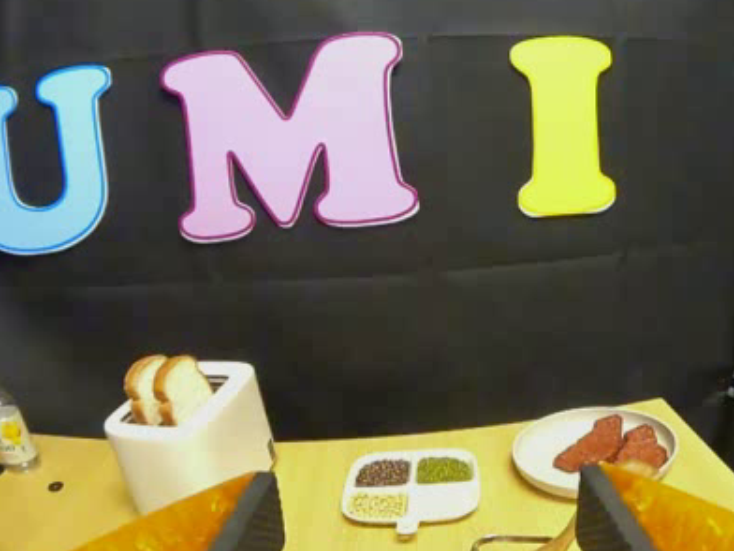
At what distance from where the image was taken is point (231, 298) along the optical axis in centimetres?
90.9

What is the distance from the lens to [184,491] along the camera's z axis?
1.981 feet

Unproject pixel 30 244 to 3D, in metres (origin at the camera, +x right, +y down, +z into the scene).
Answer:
(-0.550, -0.042, 0.865)

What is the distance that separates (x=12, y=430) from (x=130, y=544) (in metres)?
0.822

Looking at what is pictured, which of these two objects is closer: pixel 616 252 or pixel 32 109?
pixel 32 109

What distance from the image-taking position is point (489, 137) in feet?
2.883

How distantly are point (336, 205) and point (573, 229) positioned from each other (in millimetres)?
384

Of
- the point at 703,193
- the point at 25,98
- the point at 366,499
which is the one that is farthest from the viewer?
the point at 703,193

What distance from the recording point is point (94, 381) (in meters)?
0.926

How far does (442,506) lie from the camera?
2.059ft

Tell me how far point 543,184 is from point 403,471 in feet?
1.751

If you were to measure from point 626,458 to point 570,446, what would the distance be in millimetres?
88

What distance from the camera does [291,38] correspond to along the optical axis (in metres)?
0.823

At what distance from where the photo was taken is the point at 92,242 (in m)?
0.872

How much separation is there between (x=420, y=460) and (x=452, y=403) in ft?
0.820

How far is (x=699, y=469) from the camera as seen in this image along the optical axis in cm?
60.2

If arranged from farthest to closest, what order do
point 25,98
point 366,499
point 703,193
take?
point 703,193, point 25,98, point 366,499

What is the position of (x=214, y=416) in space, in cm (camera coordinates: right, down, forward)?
(-17.1, 18.1, 63.8)

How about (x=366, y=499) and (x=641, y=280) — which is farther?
(x=641, y=280)

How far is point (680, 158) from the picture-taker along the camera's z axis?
907 mm

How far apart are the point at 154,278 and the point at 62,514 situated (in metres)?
0.432

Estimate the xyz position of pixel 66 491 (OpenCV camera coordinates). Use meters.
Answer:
(-0.431, 0.359, 0.726)
